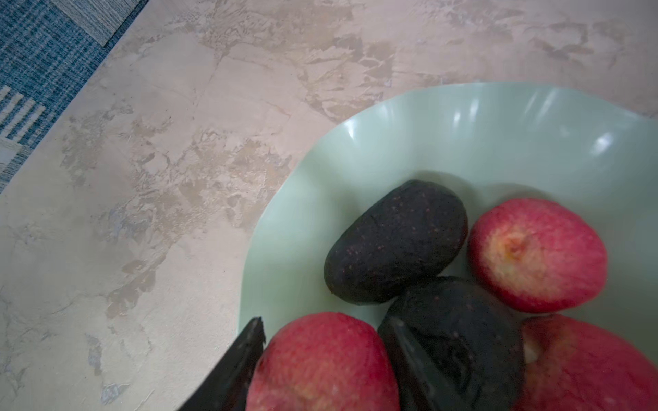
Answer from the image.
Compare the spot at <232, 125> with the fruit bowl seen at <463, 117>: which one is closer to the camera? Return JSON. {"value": "fruit bowl seen at <463, 117>"}
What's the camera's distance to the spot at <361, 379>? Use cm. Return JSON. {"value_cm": 7.0}
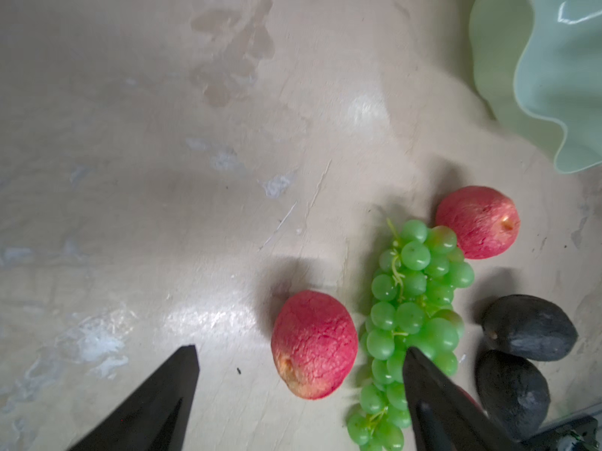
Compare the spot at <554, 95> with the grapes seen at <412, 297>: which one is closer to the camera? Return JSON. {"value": "grapes seen at <412, 297>"}
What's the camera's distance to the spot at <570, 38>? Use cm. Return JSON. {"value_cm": 25.6}
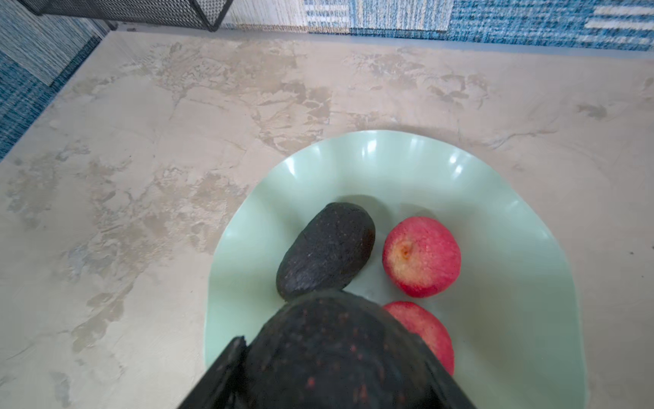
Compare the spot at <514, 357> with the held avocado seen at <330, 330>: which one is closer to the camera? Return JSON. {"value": "held avocado seen at <330, 330>"}
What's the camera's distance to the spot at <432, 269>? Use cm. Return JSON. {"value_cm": 17.4}
